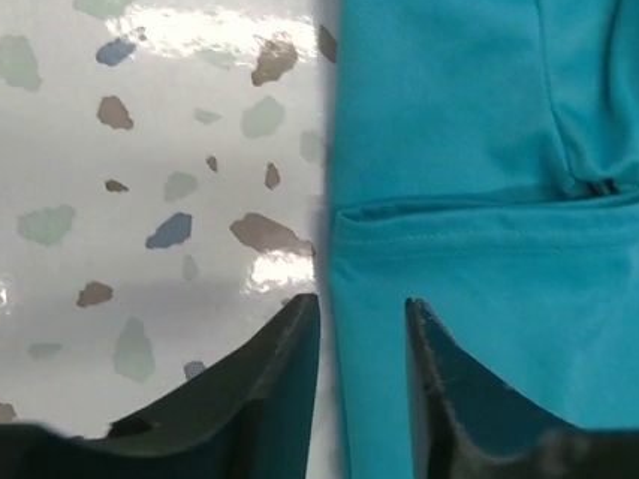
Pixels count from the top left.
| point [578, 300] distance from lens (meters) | 0.242 |
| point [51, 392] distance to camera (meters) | 0.191 |
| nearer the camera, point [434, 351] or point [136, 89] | point [434, 351] |
